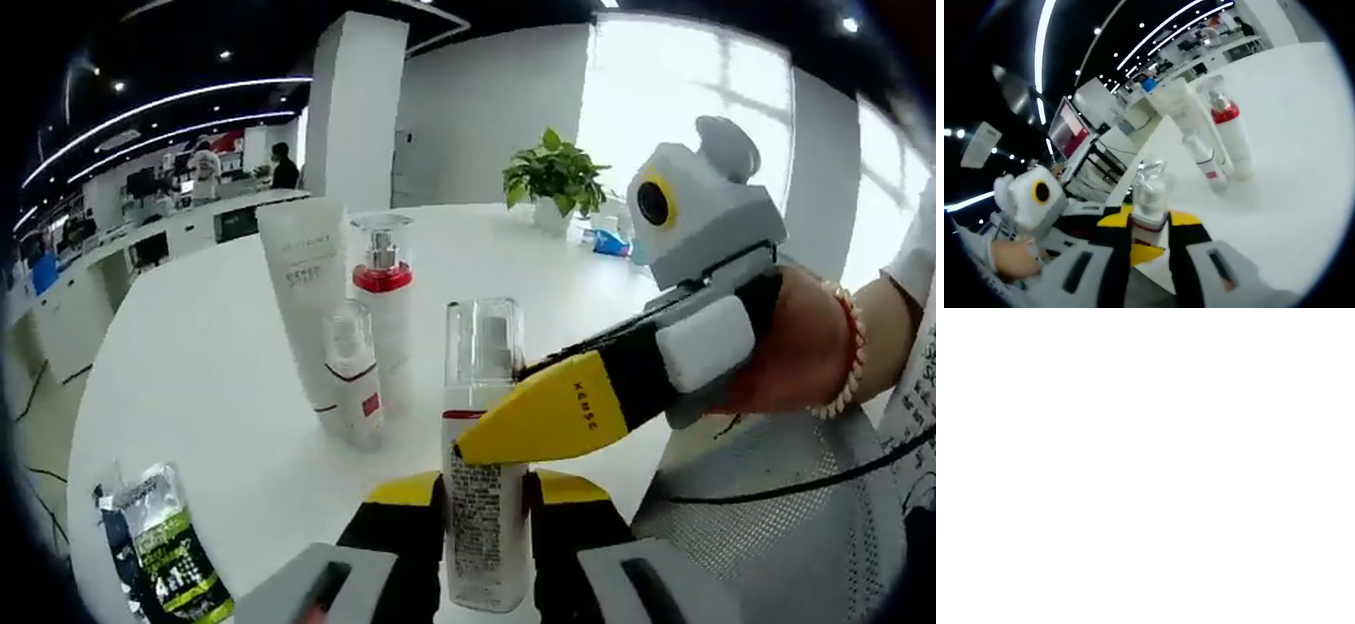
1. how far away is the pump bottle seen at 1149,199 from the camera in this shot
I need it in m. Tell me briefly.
Roughly 0.099 metres.
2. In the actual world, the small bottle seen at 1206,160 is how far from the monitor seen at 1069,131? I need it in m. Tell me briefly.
Close to 0.643 metres.
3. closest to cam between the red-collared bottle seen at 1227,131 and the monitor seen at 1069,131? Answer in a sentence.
The nearer one is the red-collared bottle.
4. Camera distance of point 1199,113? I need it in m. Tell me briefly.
Close to 0.168 metres.
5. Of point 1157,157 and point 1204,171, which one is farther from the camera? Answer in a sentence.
Point 1157,157 sits farther back.
